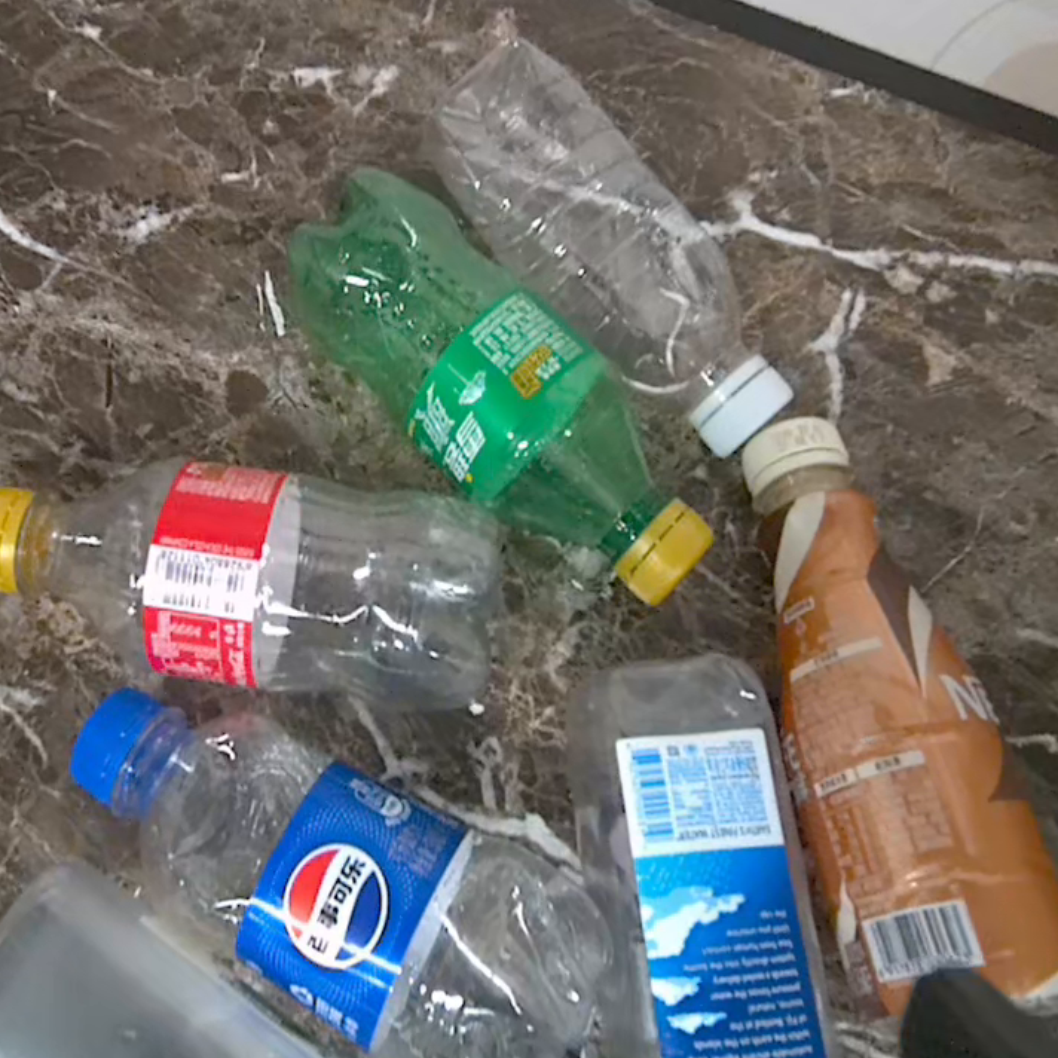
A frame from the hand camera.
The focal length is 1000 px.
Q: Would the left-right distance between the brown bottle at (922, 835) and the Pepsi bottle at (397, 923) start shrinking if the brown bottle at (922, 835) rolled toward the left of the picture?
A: yes
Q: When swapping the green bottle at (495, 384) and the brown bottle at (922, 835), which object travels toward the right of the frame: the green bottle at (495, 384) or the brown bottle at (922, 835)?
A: the green bottle
